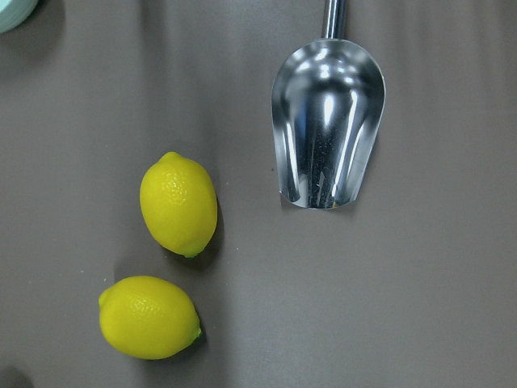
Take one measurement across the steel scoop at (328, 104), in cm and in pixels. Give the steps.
Actual size: about 9.6 cm
Opposite edges: (271, 104), (384, 104)
Size in pixels = 384 - 271 = 113 px
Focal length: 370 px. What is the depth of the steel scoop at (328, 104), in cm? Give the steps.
Depth = focal length * actual size / size in pixels = 370 * 9.6 / 113 = 31.4 cm
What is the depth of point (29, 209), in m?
0.375
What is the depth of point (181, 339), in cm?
32.0
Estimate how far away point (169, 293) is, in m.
0.325
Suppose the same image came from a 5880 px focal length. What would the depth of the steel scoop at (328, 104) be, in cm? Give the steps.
Depth = focal length * actual size / size in pixels = 5880 * 9.6 / 113 = 499.5 cm
